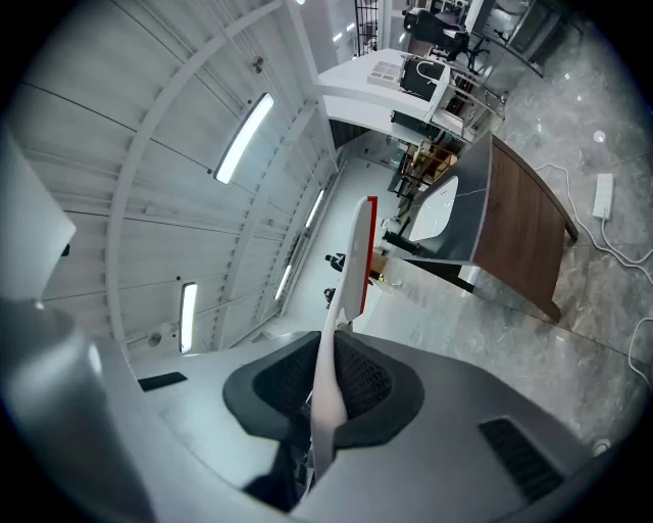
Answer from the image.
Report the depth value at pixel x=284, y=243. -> 432 cm
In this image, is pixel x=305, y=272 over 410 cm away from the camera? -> Yep
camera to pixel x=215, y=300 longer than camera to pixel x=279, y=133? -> Yep
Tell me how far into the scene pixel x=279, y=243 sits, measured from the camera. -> 415 cm
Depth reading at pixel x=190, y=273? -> 177 cm
